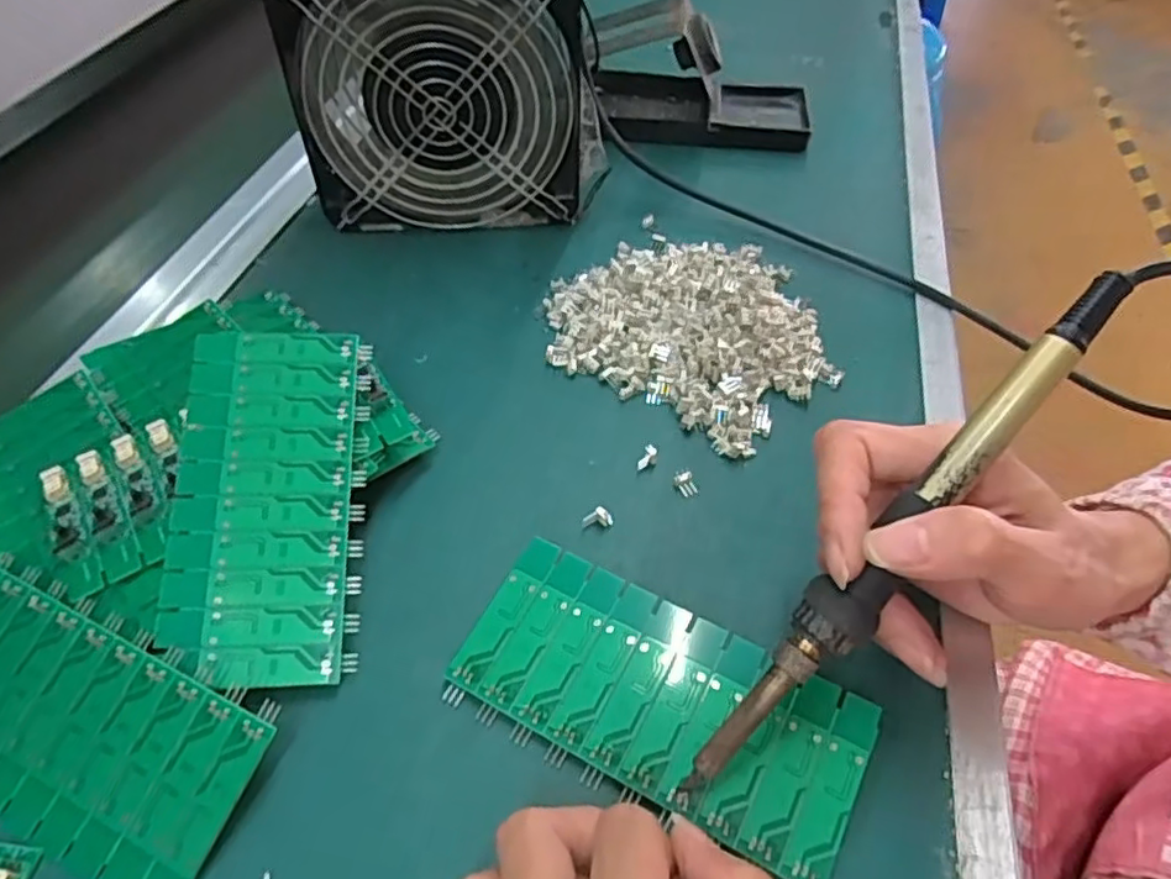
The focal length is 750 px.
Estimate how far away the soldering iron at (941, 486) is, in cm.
22.7
